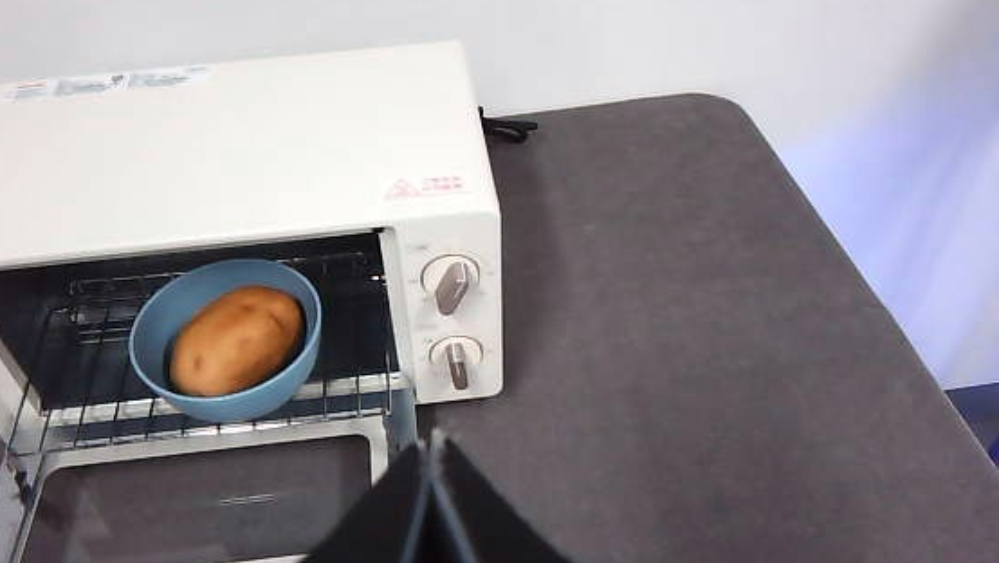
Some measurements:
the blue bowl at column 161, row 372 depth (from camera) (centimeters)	52
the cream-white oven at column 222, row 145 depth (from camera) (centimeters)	53
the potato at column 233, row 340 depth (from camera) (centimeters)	50
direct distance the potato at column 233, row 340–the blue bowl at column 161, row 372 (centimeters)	6
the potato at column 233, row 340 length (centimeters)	9
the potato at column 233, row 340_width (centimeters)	6
